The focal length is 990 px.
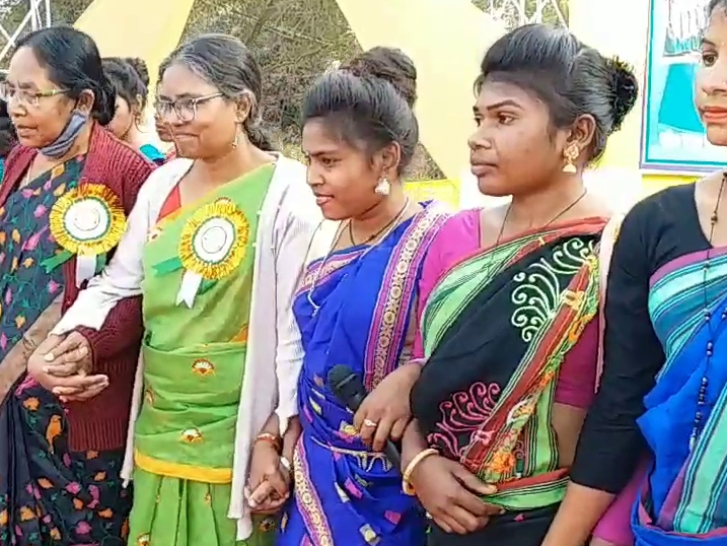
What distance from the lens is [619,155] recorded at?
4024mm

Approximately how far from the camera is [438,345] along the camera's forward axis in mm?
1664

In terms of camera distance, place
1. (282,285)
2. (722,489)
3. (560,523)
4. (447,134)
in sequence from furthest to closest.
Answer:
(447,134) → (282,285) → (560,523) → (722,489)

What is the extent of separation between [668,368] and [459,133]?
16.8 feet

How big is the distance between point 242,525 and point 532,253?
3.22 feet

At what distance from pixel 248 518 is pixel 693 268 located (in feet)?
4.06

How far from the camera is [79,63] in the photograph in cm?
244

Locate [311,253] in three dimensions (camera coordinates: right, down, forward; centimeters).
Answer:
(-12, -4, 223)

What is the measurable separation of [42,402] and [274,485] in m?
0.69

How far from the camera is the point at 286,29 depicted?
15.5 metres

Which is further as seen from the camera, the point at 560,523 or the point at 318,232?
the point at 318,232

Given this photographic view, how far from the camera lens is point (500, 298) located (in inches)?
63.0

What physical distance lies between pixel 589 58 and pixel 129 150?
4.39 feet

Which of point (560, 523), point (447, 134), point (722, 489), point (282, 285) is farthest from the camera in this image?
point (447, 134)

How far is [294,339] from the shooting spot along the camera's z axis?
214 cm

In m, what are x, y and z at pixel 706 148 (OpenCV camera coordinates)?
(1.21, -0.44, 3.68)

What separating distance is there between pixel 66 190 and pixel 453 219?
113 cm

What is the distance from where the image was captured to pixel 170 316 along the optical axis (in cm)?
225

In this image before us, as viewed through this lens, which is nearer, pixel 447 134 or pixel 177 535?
pixel 177 535

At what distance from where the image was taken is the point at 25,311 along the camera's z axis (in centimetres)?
243

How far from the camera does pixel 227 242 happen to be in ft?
7.26

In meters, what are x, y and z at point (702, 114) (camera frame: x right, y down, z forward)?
(0.42, -0.20, 1.28)

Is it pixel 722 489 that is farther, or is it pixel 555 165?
pixel 555 165
